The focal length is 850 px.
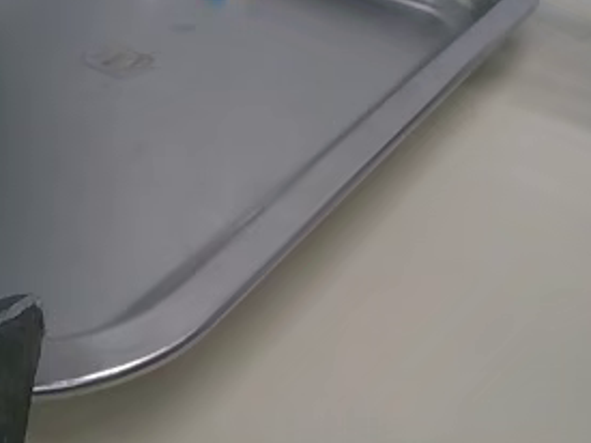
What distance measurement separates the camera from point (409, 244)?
22.8 centimetres

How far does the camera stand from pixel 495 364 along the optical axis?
0.637 feet

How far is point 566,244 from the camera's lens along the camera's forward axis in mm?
238

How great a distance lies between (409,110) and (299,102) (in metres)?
0.055

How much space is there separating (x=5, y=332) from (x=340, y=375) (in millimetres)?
107

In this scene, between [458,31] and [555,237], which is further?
[458,31]

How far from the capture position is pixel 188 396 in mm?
173

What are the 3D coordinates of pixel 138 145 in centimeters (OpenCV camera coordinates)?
(-4.6, -2.2, 24.7)

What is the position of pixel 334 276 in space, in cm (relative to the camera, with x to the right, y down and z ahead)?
(1.0, 1.4, 21.2)

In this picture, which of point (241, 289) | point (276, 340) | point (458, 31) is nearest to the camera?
point (241, 289)

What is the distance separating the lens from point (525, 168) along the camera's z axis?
0.881ft

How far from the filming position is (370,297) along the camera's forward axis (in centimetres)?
20.7

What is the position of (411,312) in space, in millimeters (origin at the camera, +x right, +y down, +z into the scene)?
(28, 22, 205)

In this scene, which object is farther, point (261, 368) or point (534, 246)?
point (534, 246)

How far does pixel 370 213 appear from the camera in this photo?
236 mm

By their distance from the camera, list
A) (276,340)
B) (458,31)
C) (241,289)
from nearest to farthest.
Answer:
(241,289) → (276,340) → (458,31)

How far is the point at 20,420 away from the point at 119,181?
0.144 meters

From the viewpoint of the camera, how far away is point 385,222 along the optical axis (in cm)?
23.3

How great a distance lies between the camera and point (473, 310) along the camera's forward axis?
209 mm

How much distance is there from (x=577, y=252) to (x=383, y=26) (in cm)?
14.4

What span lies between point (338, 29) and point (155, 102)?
0.097 metres

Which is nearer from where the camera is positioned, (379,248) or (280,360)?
(280,360)

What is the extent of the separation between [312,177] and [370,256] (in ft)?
0.098
